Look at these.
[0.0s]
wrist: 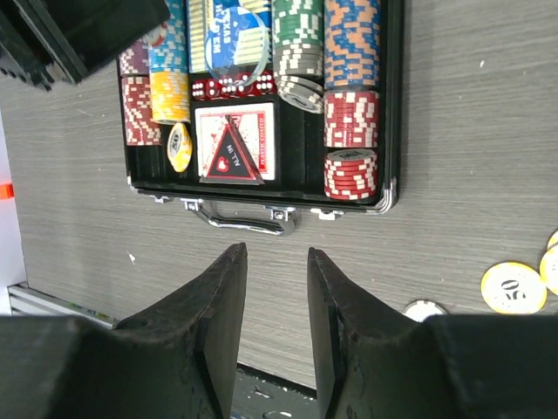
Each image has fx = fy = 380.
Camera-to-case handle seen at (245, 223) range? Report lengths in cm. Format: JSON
{"answer_cm": 37.6}
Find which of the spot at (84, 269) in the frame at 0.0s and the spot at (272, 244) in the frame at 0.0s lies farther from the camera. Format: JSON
{"answer": "spot at (84, 269) in the frame at 0.0s"}
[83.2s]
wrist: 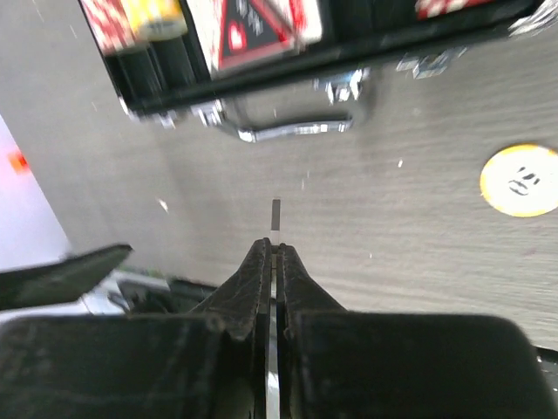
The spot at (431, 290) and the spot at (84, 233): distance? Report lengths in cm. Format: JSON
{"answer_cm": 51.6}
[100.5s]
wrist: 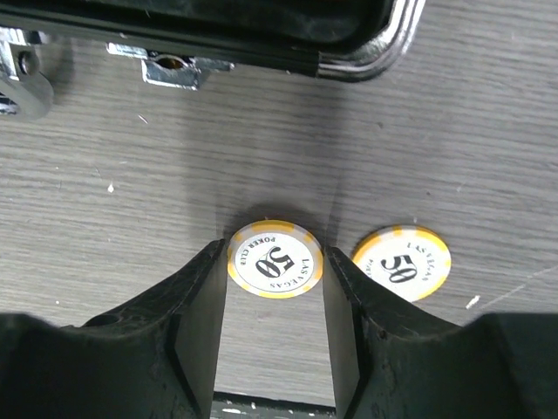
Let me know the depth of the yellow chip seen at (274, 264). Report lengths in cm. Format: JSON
{"answer_cm": 15.1}
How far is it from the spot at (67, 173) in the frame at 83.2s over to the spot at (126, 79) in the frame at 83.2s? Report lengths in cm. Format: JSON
{"answer_cm": 27.3}
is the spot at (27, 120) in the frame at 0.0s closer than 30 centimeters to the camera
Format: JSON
{"answer": false}
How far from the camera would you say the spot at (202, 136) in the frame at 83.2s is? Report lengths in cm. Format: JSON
{"answer_cm": 32.4}
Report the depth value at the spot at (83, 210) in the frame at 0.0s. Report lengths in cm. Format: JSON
{"answer_cm": 54.9}
